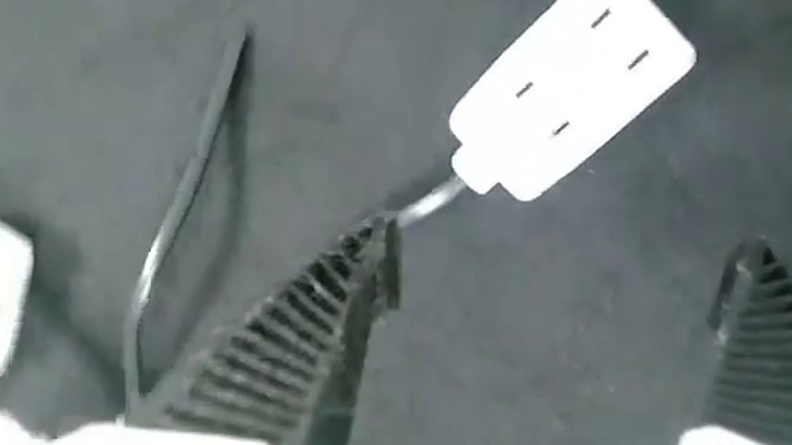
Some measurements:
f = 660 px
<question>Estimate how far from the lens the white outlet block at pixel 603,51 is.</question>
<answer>13.9 cm</answer>
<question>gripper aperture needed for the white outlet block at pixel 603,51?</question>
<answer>3.0 cm</answer>
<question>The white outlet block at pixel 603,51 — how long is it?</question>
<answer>6.0 cm</answer>
